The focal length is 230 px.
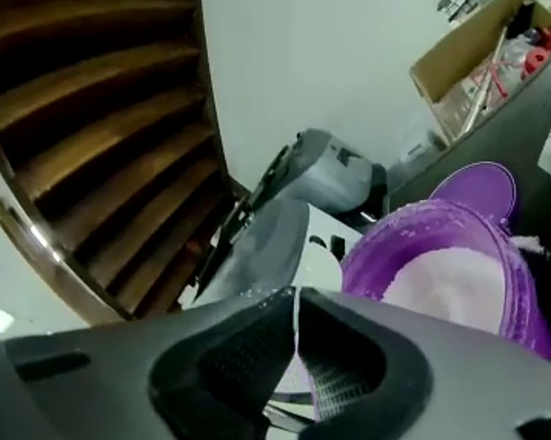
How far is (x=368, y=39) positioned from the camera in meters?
0.964

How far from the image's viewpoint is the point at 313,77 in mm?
1181

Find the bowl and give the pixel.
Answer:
(464,280)

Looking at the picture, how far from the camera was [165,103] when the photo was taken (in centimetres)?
114.7

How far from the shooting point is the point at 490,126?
0.980 feet

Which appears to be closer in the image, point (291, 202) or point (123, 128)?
point (291, 202)

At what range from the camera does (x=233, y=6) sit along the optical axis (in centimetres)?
98.4

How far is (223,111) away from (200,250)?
940mm

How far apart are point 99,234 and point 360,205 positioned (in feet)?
4.122

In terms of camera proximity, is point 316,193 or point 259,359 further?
point 316,193

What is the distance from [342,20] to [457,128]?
89.5 cm

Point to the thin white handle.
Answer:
[297,322]

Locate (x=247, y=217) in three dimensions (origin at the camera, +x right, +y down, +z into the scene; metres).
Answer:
(-0.071, -0.005, 0.582)

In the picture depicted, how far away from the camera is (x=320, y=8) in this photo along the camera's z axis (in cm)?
91.0

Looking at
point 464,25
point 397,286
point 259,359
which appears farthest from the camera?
point 464,25

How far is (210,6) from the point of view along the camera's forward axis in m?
1.000

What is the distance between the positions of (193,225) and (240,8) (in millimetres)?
1465

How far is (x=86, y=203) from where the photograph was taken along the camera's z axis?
963mm

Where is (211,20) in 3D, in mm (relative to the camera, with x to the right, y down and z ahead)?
(-416, -1154, 1056)
